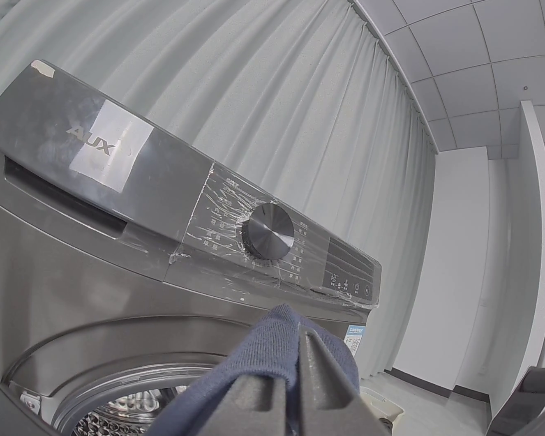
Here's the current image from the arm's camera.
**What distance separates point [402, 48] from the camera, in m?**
I'd say 1.495 m.

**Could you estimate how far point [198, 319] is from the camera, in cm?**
Estimated at 20.0 cm.

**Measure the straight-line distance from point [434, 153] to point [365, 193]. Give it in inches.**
Estimated: 84.3 in.

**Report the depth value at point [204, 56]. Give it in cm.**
Its depth is about 70.7 cm.

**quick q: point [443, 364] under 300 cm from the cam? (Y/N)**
Y

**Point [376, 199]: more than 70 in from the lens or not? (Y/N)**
N

